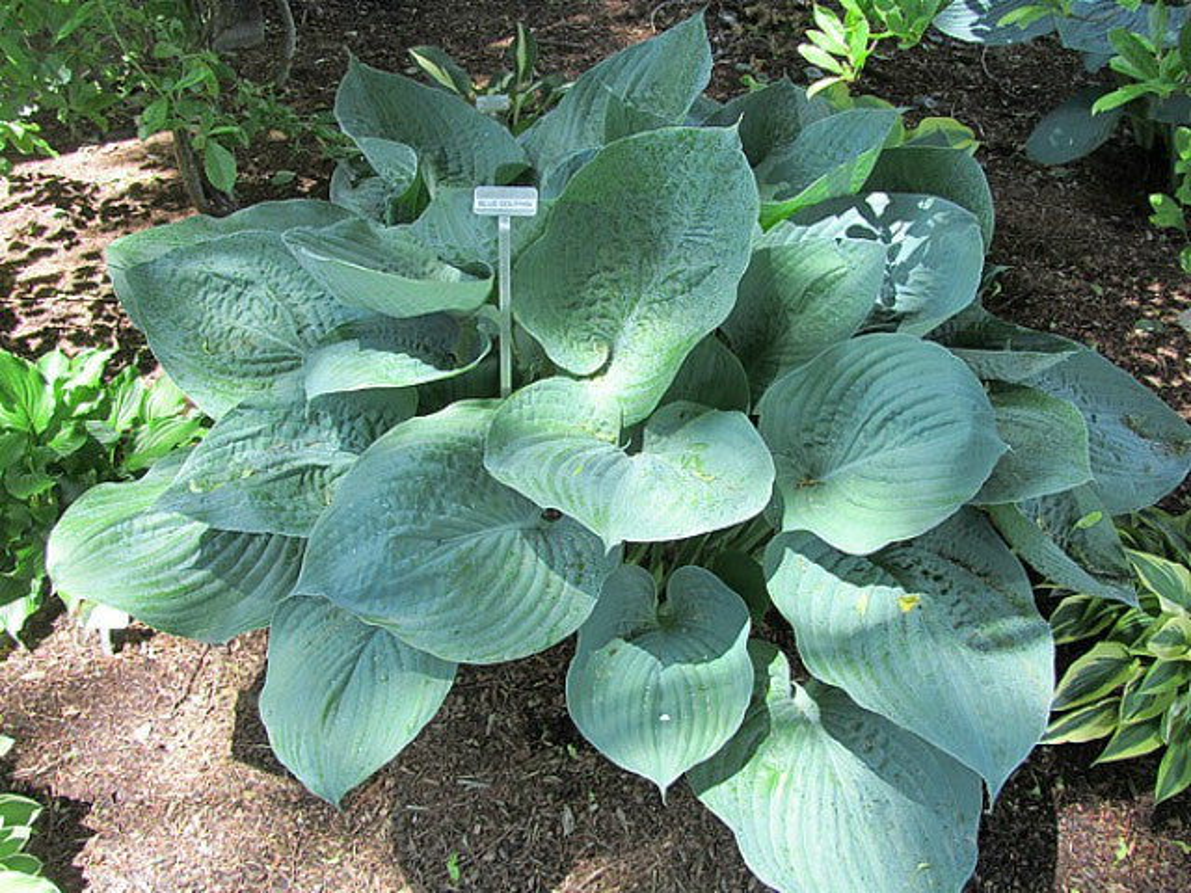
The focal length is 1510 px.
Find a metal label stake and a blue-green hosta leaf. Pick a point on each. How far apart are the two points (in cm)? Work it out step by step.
Metal label stake: pixel (505, 252), depth: about 142.7 cm
Blue-green hosta leaf: pixel (451, 547), depth: about 144.8 cm
Difference in the image plane: about 28.7 cm
Depth difference = 144.8 - 142.7 = 2.1 cm
Distance = sqrt(difference in the image plane^2 + depth difference^2) = sqrt(28.7^2 + 2.1^2) = 28.8 cm
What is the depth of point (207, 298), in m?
1.617
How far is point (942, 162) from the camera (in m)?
1.765
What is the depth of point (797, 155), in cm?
180.8
